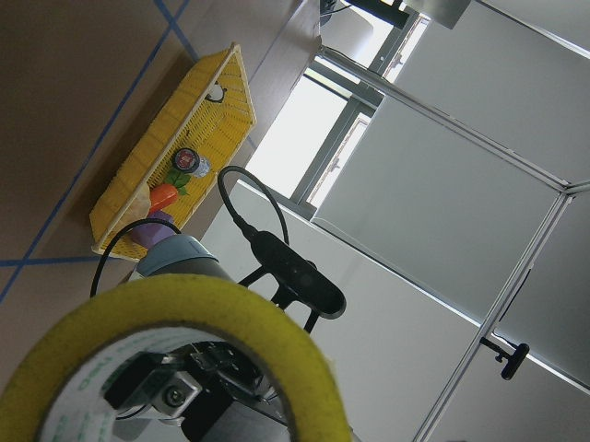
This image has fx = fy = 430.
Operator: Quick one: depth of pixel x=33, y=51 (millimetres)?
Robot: 426 millimetres.
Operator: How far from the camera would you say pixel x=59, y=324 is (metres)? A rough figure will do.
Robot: 0.13 metres.
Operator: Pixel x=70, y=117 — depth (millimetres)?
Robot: 529 millimetres.
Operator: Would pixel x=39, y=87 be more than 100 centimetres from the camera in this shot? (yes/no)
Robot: No.
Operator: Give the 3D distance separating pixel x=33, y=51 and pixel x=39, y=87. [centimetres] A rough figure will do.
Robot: 4 centimetres.
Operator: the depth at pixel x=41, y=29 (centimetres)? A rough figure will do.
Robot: 42 centimetres.
